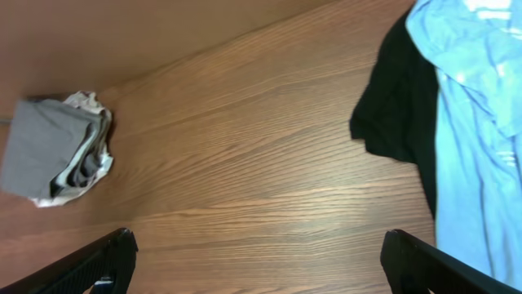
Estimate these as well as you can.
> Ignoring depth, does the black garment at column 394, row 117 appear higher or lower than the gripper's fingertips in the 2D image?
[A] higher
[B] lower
A
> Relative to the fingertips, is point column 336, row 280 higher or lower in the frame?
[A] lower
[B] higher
A
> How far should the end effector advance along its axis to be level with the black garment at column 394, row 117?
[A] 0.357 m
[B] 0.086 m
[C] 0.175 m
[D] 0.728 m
A
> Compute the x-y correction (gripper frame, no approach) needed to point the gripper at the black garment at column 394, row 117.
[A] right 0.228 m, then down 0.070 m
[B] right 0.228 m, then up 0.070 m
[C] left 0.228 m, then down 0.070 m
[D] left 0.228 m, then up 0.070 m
A
